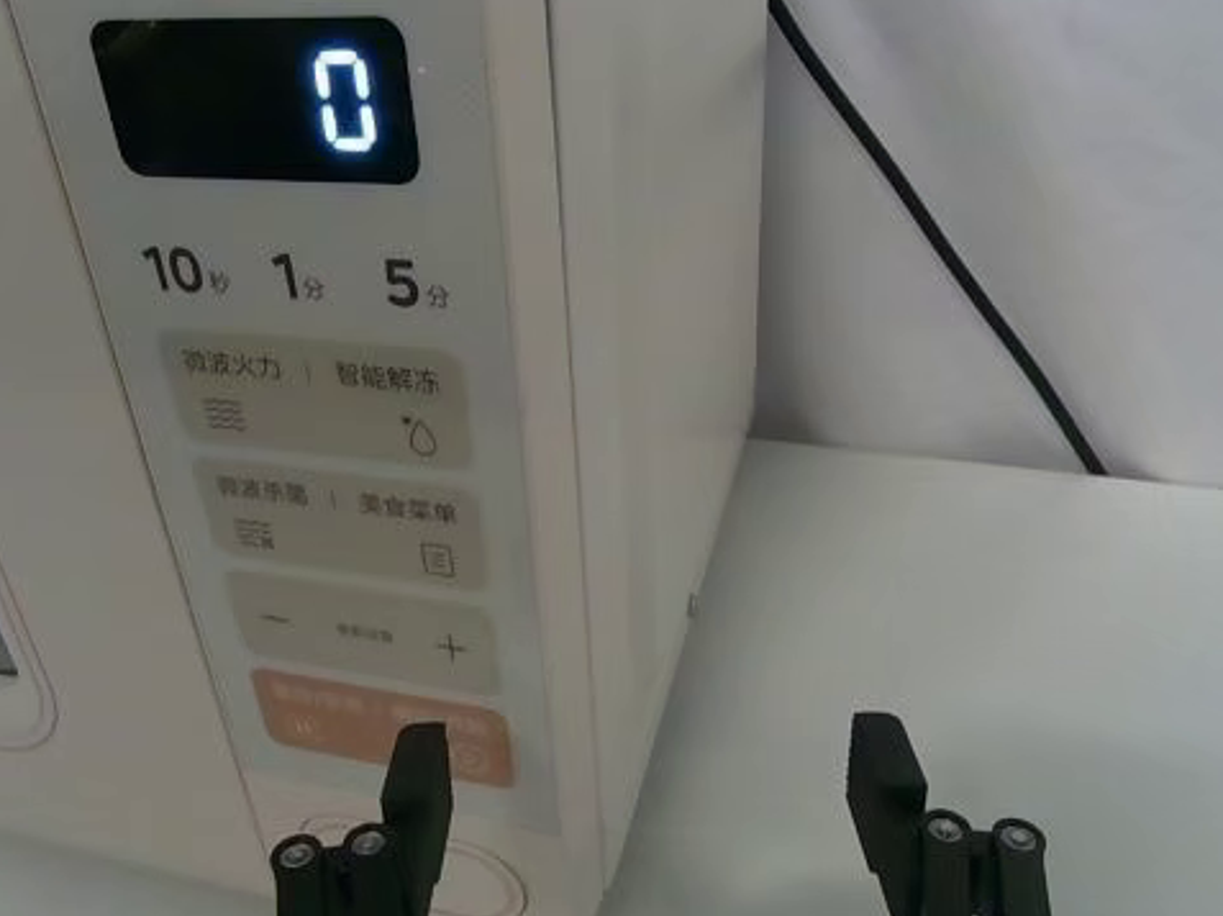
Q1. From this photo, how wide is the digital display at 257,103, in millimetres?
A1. 24 mm

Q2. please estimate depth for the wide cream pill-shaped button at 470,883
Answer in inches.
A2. 9.3 in

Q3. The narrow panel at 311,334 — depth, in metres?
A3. 0.172 m

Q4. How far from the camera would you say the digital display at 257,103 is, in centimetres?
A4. 15.4 cm

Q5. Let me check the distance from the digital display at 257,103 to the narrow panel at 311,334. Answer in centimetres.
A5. 3.9 cm

